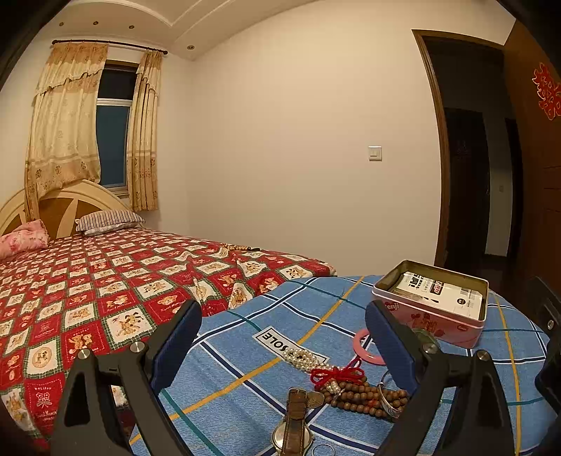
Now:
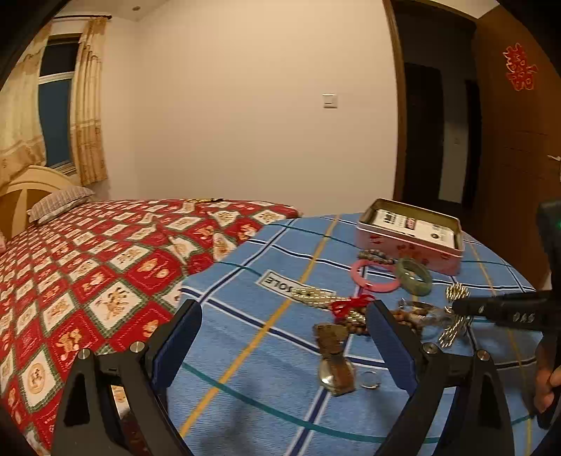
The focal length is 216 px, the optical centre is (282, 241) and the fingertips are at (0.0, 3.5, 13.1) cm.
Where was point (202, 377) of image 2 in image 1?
[170, 403]
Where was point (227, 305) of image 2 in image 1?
[216, 351]
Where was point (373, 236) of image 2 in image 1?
[388, 302]
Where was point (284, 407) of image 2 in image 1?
[226, 450]
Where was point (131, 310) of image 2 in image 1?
[140, 334]
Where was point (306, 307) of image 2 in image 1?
[292, 368]
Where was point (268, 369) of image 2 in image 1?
[228, 415]
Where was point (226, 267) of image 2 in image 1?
[231, 317]
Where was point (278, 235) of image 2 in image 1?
[293, 293]
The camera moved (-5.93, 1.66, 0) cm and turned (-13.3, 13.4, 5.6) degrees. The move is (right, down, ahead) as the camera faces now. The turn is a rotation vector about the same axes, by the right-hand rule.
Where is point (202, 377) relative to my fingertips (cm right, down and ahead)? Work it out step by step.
In image 1: (170, 403)
Lens distortion: too large to triangulate
Estimated depth ≈ 15.0 cm
Right of the camera ≈ -7.0 cm
Down from the camera ≈ 11.8 cm
Offset = (right, down, depth) − fingertips = (-7.0, 11.8, 15.0) − (0.0, 3.5, 13.1) = (-7.0, 8.3, 1.9) cm
Is that point where the fingertips would close? no
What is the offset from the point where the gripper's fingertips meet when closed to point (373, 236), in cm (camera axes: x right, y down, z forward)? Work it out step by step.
In image 1: (388, 302)
Lens distortion: too large to triangulate
Estimated depth ≈ 34.3 cm
Right of the camera ≈ 15.4 cm
Down from the camera ≈ -0.9 cm
Offset = (right, down, depth) − fingertips = (15.4, -0.9, 34.3) − (0.0, 3.5, 13.1) = (15.4, -4.4, 21.2) cm
Is that point where the fingertips would close? no
